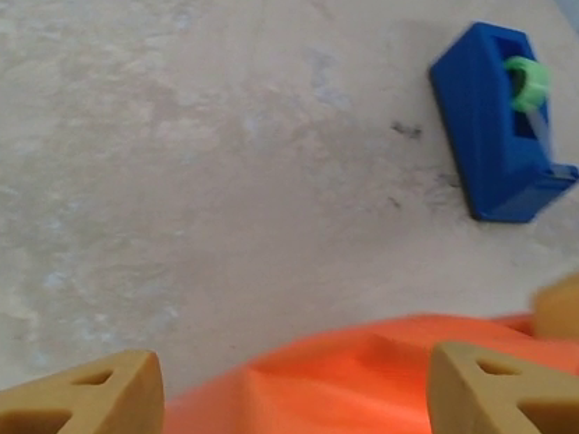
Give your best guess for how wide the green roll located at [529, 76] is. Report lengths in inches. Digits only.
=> 1.1
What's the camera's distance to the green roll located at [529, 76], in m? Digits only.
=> 0.415
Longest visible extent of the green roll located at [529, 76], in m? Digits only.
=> 0.042
